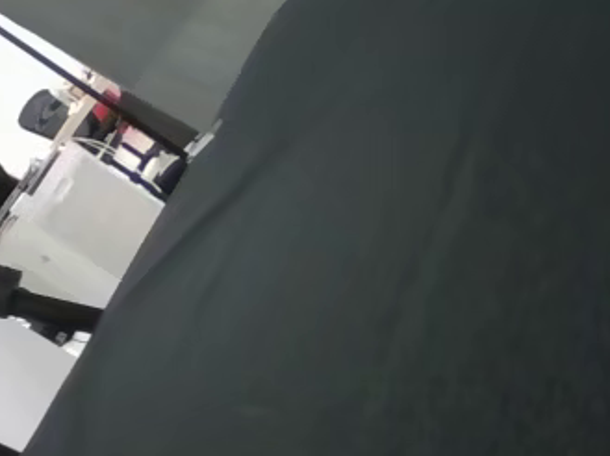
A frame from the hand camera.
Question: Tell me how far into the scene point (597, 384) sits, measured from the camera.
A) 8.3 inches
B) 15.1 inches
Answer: A) 8.3 inches

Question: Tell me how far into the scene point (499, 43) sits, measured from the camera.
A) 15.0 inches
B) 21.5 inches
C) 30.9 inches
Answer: A) 15.0 inches

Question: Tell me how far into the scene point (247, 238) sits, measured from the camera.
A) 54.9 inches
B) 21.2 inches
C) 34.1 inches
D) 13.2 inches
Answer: B) 21.2 inches

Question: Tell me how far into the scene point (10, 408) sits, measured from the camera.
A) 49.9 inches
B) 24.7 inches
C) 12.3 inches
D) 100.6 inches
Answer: D) 100.6 inches

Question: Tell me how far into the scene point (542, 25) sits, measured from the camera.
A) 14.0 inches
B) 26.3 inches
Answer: A) 14.0 inches

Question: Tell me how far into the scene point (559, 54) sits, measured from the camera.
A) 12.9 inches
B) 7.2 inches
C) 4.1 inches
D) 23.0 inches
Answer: A) 12.9 inches

